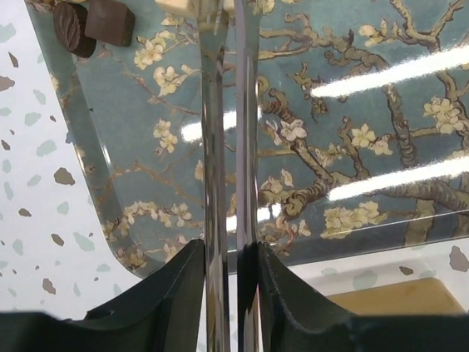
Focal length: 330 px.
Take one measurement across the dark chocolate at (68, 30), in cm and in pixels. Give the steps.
Actual size ≈ 2.2 cm
Opposite edges: (56, 34), (85, 26)
Apparent size = √((85 - 56)² + (34 - 26)²) = 30 px
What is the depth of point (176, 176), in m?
0.247
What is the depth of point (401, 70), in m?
0.201
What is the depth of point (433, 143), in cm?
20.8
